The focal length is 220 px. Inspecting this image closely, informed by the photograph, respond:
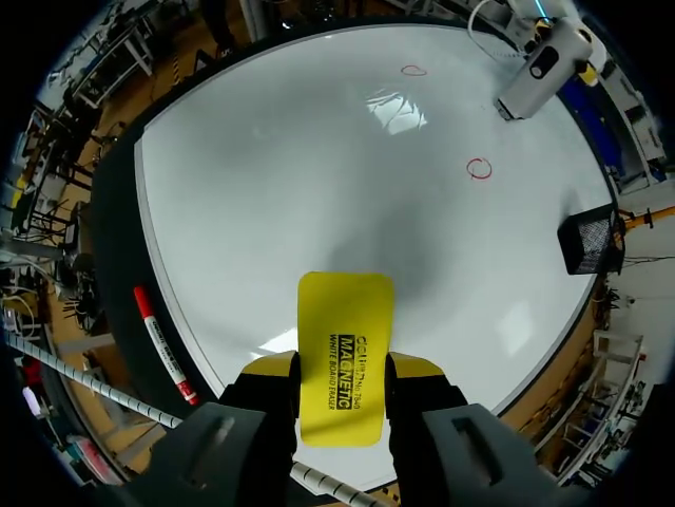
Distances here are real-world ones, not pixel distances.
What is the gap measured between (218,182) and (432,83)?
0.943ft

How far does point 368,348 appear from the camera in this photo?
0.099m

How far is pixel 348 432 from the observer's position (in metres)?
0.093

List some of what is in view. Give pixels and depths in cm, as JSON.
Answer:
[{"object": "yellow rectangular eraser", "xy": [345, 350], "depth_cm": 9.8}]

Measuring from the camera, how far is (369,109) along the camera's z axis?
199 millimetres

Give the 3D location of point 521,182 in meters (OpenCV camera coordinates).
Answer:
(0.225, -0.096, 0.200)

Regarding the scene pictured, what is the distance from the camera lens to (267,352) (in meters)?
0.174

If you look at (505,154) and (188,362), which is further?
(505,154)

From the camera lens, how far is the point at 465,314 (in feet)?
0.603

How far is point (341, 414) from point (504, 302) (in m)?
0.198

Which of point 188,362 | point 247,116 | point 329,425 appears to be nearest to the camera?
point 329,425

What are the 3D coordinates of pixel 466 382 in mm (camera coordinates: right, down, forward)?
(128, 129, 178)

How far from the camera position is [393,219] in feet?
0.619

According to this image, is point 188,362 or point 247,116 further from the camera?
point 247,116

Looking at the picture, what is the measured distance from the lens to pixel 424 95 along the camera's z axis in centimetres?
20.5

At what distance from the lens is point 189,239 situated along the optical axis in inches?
7.09

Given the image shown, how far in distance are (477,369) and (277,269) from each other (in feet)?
0.724

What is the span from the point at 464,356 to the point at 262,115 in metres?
0.327
